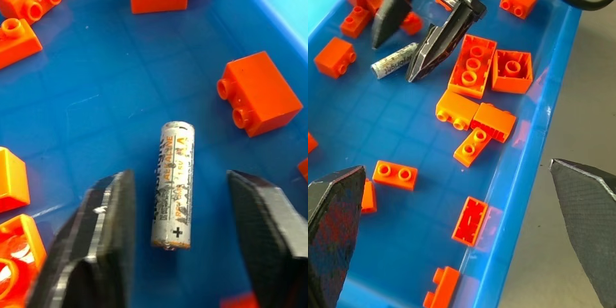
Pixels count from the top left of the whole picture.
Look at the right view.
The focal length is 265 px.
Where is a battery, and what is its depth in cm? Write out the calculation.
Location: (394, 60)
Edges: (374, 72), (415, 50)
Size in the image = √((415 − 374)² + (72 − 50)²) = 47 px
Physical size ≈ 4.2 cm
Distance = focal length × physical size / size in the image = 265 × 4.2 / 47 = 23.7 cm
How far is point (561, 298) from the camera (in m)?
0.175
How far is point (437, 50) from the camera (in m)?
0.215
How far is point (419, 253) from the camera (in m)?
0.176
